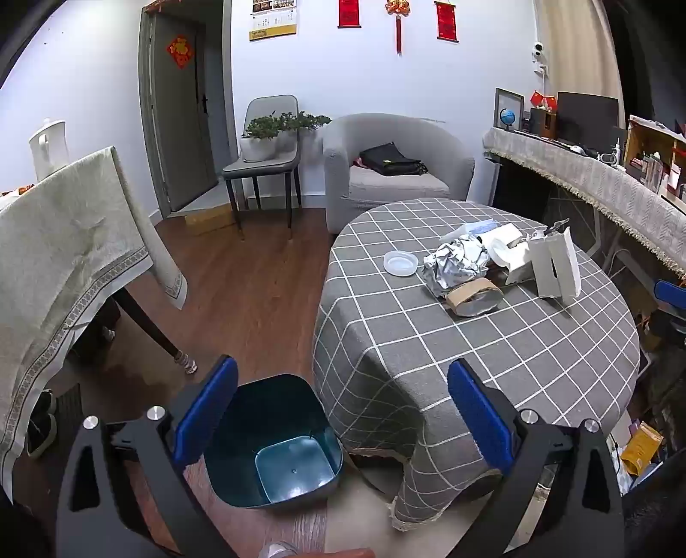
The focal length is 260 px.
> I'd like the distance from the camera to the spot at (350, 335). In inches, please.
9.1 inches
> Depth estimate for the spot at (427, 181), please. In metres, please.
1.171 metres
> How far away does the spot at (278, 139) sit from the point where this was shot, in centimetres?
136.5 centimetres
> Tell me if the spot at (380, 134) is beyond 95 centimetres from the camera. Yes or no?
yes
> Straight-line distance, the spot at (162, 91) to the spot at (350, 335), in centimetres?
255.9 centimetres
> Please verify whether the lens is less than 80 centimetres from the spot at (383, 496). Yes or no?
yes
